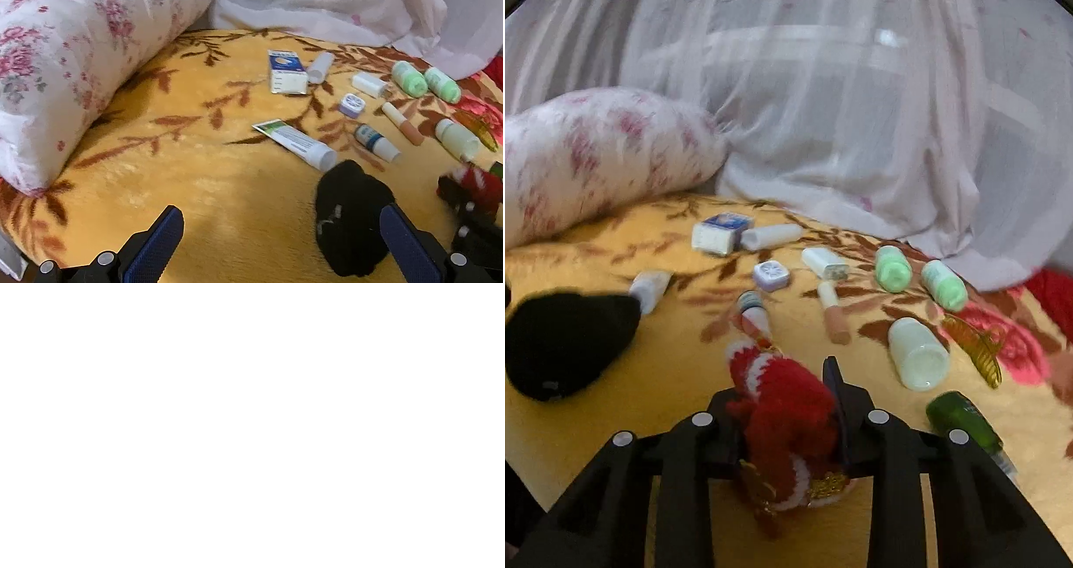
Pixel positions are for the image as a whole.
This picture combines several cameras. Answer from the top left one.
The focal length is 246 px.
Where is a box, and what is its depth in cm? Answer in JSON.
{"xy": [285, 77], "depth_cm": 33.7}
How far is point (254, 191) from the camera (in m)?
0.20
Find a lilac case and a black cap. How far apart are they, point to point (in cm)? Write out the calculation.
Lilac case: at (351, 104), depth ≈ 32.6 cm
Black cap: at (350, 220), depth ≈ 12.5 cm
Difference across the image ≈ 10.9 cm
Depth difference = 32.6 - 12.5 = 20.1 cm
Total distance = √(difference across the image² + depth difference²) = √(10.9² + 20.1²) = 22.9 cm
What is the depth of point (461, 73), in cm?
49.2
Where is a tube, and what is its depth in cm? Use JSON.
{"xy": [296, 145], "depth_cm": 23.5}
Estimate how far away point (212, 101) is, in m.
0.33
